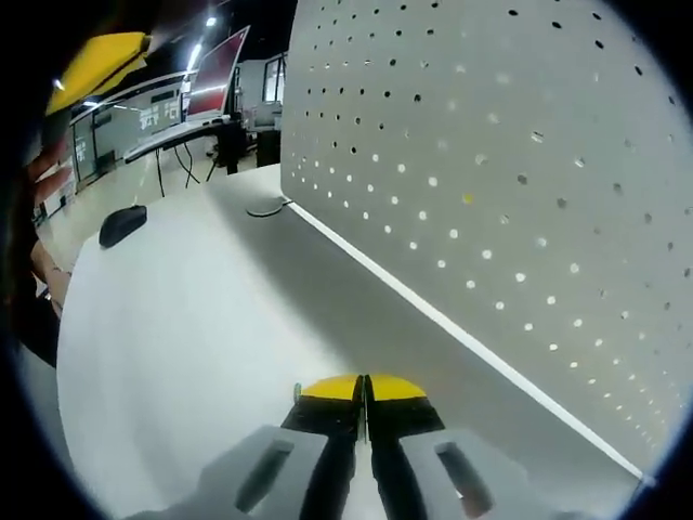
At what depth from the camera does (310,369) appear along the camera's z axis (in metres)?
0.135

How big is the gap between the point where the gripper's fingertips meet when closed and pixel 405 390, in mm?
44

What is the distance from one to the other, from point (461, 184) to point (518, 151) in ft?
0.138

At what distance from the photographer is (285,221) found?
0.868 feet

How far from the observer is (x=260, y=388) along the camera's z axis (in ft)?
0.387

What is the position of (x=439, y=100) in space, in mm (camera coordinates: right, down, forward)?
(47, -100, 105)

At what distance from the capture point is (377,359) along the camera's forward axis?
0.147 meters

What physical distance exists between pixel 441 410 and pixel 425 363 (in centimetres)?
3.7

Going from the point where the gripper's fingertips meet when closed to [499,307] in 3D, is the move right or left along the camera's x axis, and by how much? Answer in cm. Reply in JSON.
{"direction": "right", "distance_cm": 8.2}

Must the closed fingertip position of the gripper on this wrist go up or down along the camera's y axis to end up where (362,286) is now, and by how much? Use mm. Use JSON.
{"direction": "up", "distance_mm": 38}

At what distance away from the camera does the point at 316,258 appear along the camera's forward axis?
0.721ft

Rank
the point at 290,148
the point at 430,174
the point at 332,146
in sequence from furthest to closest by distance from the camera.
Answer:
the point at 290,148
the point at 332,146
the point at 430,174

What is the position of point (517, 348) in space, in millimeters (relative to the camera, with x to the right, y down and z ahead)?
(112, 59, 128)

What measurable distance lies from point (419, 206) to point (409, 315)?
0.086 meters

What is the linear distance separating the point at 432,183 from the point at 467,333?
0.373 feet

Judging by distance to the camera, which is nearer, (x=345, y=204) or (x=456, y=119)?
(x=456, y=119)

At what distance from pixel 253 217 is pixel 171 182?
10.467 ft

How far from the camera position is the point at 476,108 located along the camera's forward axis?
93 mm

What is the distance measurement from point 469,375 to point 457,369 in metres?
0.011

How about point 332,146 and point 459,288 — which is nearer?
point 459,288

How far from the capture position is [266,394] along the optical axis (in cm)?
11.6

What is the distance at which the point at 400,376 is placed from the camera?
13.8 centimetres

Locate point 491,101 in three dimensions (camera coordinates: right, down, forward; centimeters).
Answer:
(7.0, -8.9, 8.4)

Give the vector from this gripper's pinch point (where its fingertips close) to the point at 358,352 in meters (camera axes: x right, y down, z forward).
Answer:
(-0.012, 0.004, 0.022)

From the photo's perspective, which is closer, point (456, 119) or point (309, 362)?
point (456, 119)

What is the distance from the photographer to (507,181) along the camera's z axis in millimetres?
100

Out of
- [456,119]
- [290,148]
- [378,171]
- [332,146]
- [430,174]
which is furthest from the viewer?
[290,148]
